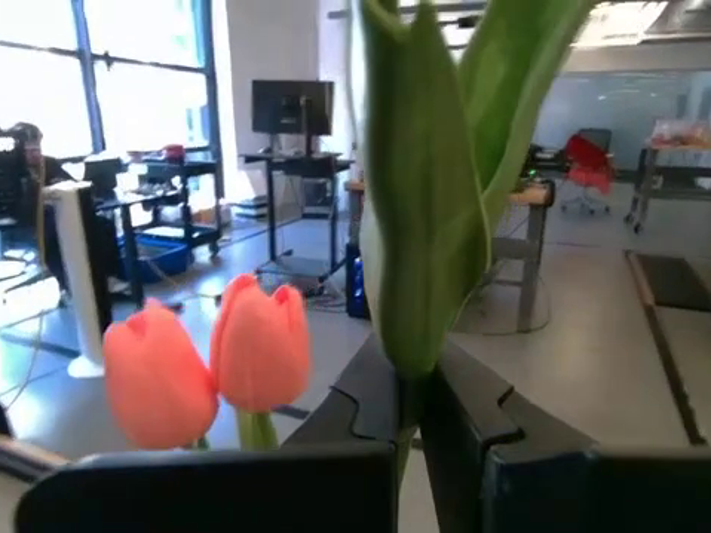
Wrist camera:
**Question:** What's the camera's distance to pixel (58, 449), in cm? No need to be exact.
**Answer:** It's about 196 cm away.

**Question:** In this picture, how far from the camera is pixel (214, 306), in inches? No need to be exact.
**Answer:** About 132 in from the camera.

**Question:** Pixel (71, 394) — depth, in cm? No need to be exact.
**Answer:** It's about 232 cm away.

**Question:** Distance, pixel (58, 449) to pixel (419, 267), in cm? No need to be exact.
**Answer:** ~234 cm

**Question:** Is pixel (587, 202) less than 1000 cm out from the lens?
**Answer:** yes

